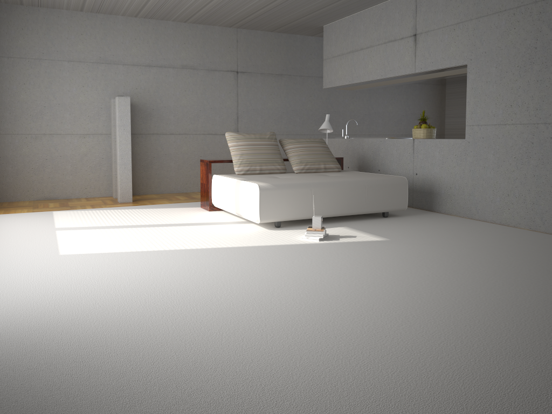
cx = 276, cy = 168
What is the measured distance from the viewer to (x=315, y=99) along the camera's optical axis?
10096 millimetres

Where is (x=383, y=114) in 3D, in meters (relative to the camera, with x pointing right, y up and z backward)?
(2.46, 1.24, -10.91)

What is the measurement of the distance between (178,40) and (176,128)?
1.61m

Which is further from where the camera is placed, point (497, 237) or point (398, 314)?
point (497, 237)

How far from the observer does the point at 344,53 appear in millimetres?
8469

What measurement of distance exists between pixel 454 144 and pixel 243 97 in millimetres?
4447

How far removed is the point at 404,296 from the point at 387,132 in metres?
8.24

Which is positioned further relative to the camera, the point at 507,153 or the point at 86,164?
the point at 86,164

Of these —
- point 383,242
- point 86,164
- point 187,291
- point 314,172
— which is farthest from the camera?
point 86,164

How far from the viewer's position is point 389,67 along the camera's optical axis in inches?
291

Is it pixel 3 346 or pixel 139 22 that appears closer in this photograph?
pixel 3 346

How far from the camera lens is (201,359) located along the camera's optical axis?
2.24 metres

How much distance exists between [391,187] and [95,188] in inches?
201

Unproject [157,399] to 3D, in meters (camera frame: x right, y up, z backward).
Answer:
(-0.47, -0.92, -1.89)

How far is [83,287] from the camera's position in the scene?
3317mm

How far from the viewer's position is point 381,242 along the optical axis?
472cm

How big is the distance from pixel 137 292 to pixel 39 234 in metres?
2.52

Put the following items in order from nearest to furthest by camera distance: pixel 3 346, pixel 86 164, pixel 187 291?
pixel 3 346 < pixel 187 291 < pixel 86 164

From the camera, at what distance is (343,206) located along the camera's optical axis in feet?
18.9

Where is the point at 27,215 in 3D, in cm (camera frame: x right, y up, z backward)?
(-330, -62, -632)

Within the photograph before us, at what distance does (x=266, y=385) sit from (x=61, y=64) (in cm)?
737

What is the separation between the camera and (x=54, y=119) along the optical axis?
7916 millimetres

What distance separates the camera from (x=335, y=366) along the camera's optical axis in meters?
2.17
